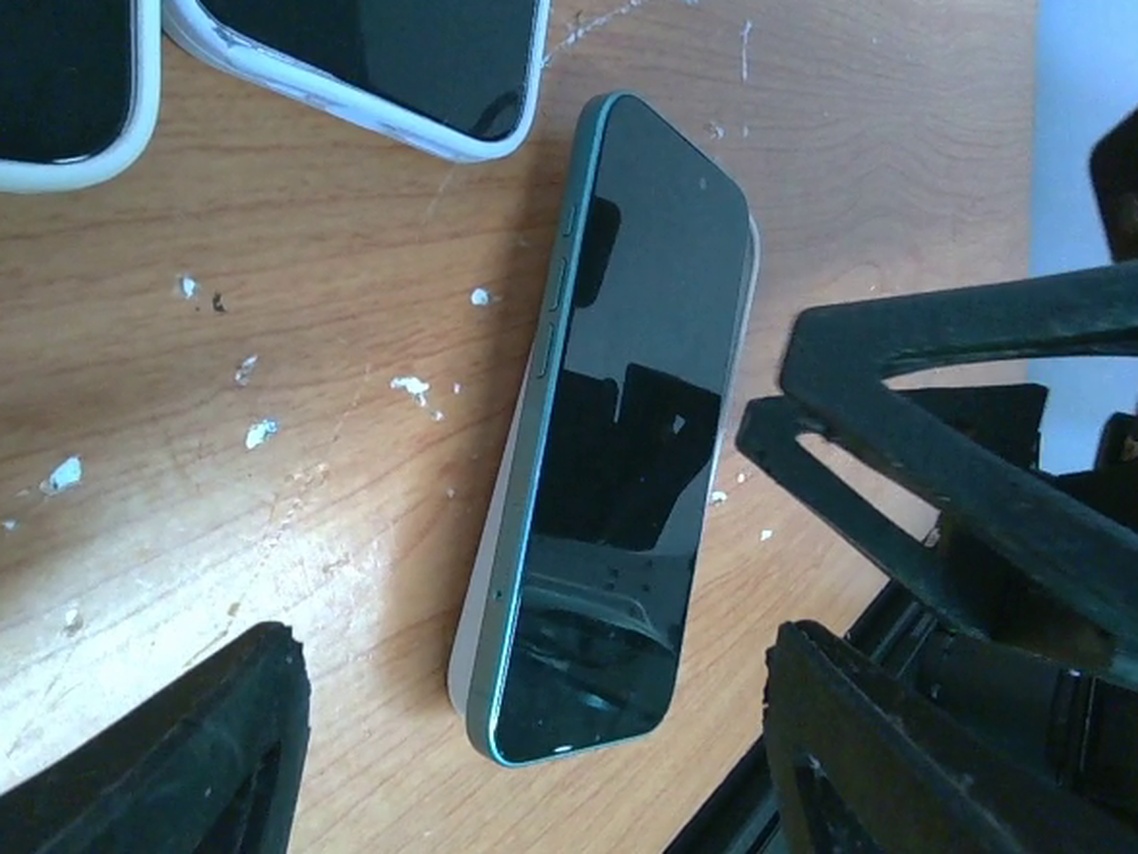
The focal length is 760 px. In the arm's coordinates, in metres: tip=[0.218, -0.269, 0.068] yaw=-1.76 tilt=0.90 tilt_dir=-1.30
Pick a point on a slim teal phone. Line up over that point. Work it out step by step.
Slim teal phone: at (568, 641)
Spot straight below the gripper: (284, 570)
Gap right in the picture ≈ 0.057 m
Gap up in the picture ≈ -0.025 m
Picture right, in the arm's axes = (cos(yaw), sin(yaw)) = (cos(-1.76), sin(-1.76)) = (-0.188, -0.982)
Picture up, in the arm's axes = (-sin(yaw), cos(yaw)) = (0.982, -0.188)
Move = gap right × picture right + gap up × picture up = 0.057 × (-0.188, -0.982) + (-0.025) × (0.982, -0.188) = (-0.035, -0.051) m
Goal = tip + move = (0.218, -0.269) + (-0.035, -0.051) = (0.183, -0.320) m
Length of the move = √((-0.035)² + (-0.051)²) = 0.062 m
Already lined up (within 0.02 m)? 0.062 ≥ 0.02, so no
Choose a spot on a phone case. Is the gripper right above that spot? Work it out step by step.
Phone case: at (198, 31)
Spot straight below the gripper: (284, 570)
Gap right in the picture ≈ -0.019 m
Gap up in the picture ≈ 0.086 m
Picture right, in the arm's axes = (cos(yaw), sin(yaw)) = (cos(-1.76), sin(-1.76)) = (-0.188, -0.982)
Picture up, in the arm's axes = (-sin(yaw), cos(yaw)) = (0.982, -0.188)
Move = gap right × picture right + gap up × picture up = -0.019 × (-0.188, -0.982) + 0.086 × (0.982, -0.188) = (0.088, 0.002) m
Goal = tip + move = (0.218, -0.269) + (0.088, 0.002) = (0.306, -0.267) m
Length of the move = √(0.088² + 0.002²) = 0.088 m
Lined up (within 0.02 m)? 0.088 ≥ 0.02, so no
